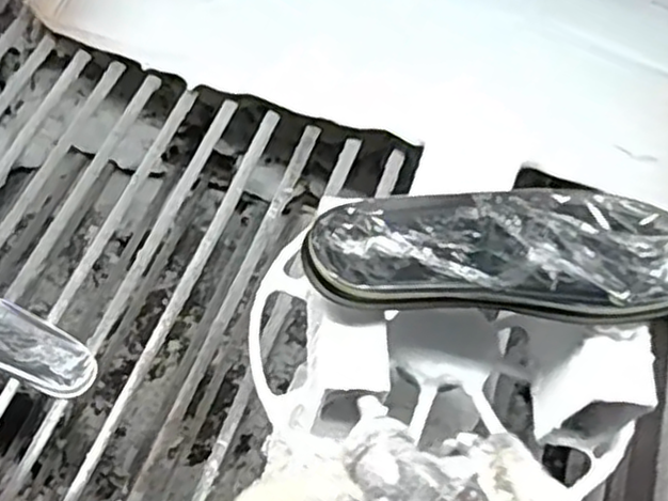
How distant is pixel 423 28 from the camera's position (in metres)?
1.210

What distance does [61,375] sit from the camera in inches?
32.26

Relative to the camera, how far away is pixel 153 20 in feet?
4.007

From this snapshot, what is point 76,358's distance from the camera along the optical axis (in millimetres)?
836

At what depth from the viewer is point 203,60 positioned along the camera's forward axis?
1198mm

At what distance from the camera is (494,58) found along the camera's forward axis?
3.859 ft

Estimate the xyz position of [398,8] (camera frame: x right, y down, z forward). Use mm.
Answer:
(79, -351, 1235)

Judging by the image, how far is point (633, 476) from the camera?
1.220 meters

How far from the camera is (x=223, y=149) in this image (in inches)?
57.62

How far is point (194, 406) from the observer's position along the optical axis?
4.038ft

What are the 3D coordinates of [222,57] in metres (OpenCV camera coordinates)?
(-0.182, -0.292, 1.199)

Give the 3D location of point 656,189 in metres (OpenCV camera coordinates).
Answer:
(0.384, -0.064, 1.071)
